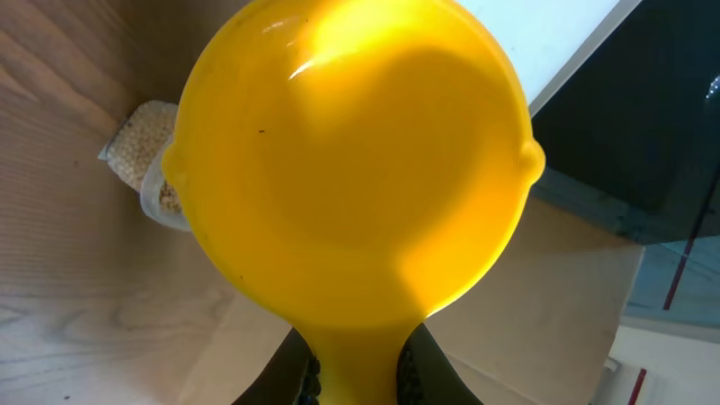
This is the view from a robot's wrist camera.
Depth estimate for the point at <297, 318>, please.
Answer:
7.2 cm
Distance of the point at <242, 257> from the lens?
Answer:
7.5 cm
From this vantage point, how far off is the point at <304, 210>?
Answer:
8.6 cm
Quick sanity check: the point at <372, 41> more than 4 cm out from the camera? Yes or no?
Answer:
yes
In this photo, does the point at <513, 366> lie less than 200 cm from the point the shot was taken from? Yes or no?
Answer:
yes
